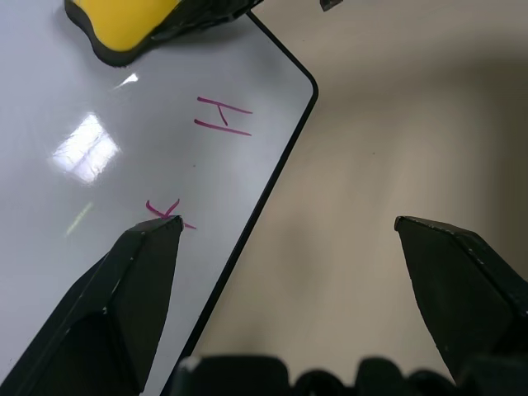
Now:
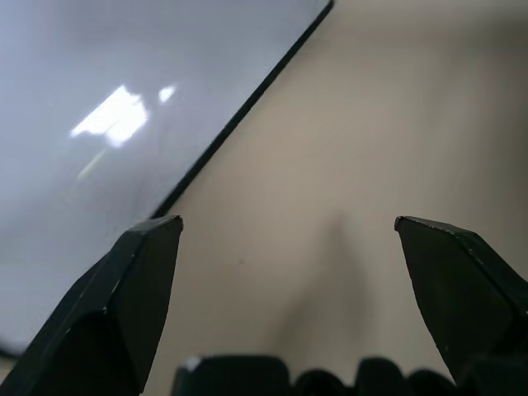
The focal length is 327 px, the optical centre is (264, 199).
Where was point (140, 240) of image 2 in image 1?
on the gripper
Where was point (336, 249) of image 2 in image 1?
out of view
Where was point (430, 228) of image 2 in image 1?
on the gripper
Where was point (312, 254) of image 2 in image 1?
out of view
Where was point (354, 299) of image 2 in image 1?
out of view
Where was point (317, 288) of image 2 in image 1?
out of view
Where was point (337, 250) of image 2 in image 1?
out of view
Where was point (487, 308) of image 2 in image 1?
on the gripper
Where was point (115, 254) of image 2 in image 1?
on the gripper
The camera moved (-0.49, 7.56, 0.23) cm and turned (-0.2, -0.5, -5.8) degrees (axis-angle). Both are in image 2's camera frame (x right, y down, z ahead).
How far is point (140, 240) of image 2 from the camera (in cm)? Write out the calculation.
In image 1: it moves with the camera, so can't triangulate
Estimated depth ≈ 7.3 cm
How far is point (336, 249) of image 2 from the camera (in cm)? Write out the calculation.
In image 1: out of view, so can't triangulate
Estimated depth ≈ 14.8 cm
